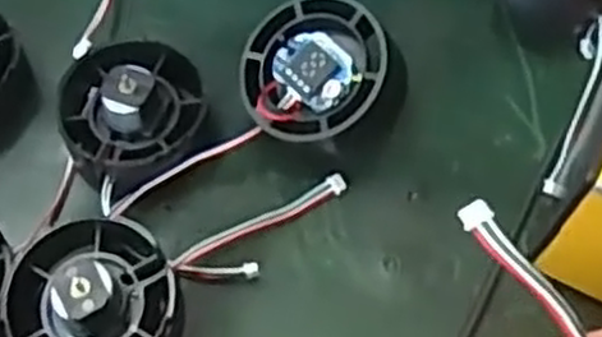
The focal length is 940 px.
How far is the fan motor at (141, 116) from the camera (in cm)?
33.7
